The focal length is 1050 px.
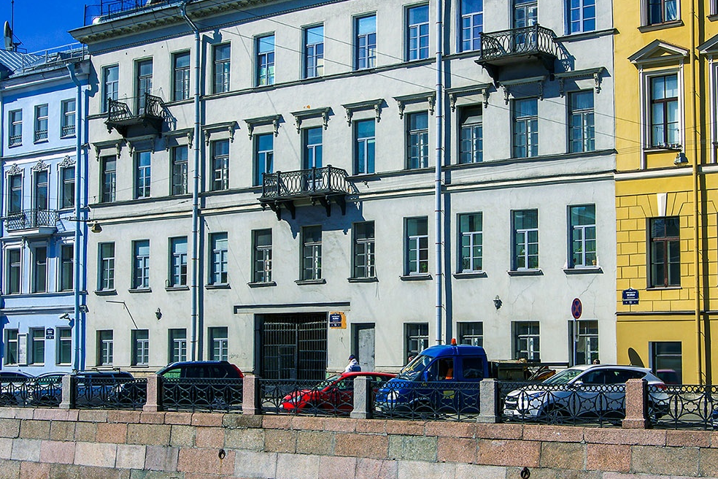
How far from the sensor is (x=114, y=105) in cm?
3785

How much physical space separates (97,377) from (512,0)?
15.6 meters

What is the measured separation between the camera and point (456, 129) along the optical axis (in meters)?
30.9

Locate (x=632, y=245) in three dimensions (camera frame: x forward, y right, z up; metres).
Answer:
(27.56, 7.22, -0.16)

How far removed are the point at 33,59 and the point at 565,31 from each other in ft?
91.3

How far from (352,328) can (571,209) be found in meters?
7.95

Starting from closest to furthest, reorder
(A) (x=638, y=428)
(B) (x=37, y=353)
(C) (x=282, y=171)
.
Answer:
(A) (x=638, y=428)
(C) (x=282, y=171)
(B) (x=37, y=353)

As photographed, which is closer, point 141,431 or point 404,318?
point 141,431

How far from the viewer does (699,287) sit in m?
26.3

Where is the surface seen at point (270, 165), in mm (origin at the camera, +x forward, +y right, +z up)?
(34965, -2929, 2451)

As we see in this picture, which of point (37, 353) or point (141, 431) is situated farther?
point (37, 353)

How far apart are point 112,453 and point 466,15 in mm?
16314

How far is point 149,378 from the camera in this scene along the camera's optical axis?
22.9 meters

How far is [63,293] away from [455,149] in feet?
56.1

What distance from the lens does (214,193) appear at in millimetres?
35844

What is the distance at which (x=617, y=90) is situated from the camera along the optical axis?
92.1ft

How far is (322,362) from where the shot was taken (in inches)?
1313

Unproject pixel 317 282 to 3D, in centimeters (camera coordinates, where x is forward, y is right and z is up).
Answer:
(3341, -132, -135)

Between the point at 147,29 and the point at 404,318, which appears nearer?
the point at 404,318

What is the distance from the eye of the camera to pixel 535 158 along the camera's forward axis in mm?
29301

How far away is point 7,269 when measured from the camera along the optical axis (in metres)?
42.0

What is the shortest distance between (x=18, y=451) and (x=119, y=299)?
13590 millimetres

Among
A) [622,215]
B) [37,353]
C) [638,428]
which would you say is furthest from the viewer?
[37,353]
